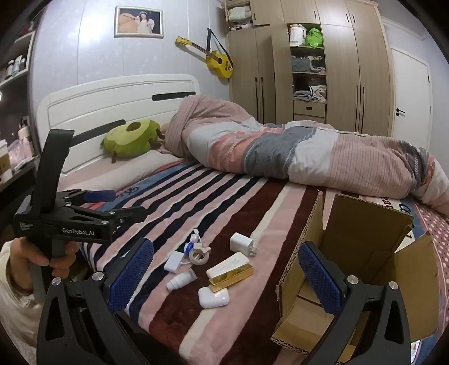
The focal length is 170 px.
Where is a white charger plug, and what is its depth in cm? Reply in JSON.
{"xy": [241, 243], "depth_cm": 33.7}
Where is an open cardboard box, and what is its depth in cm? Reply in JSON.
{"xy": [364, 252], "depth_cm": 18.2}
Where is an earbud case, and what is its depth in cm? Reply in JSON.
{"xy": [213, 297], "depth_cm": 25.4}
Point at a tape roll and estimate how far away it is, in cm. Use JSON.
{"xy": [198, 255], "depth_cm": 35.5}
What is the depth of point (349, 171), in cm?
48.7
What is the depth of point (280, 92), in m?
1.531
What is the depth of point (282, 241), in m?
0.360
